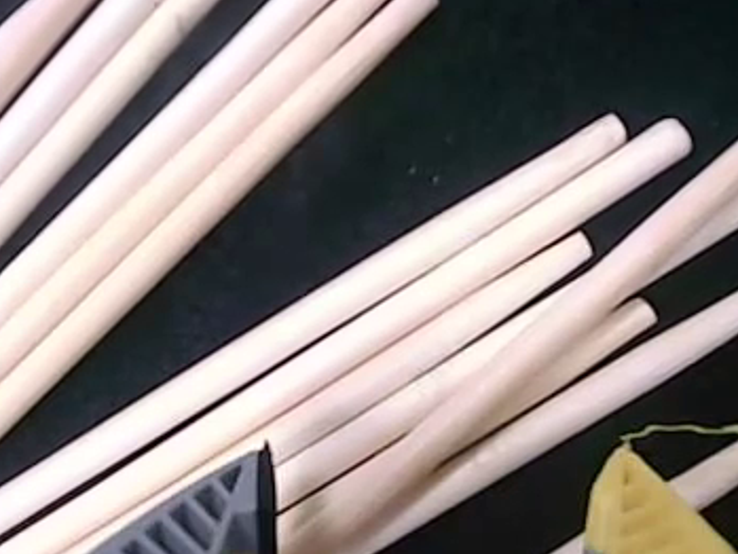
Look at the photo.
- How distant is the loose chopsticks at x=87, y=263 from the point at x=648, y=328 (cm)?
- 7.9 centimeters
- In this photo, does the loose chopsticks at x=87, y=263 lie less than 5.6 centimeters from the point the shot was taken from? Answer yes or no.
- no
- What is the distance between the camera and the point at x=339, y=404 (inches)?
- 5.3 inches
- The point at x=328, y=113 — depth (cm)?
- 13.5 centimeters
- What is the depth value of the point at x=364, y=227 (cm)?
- 13.5 centimeters
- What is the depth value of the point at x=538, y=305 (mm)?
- 133 millimeters
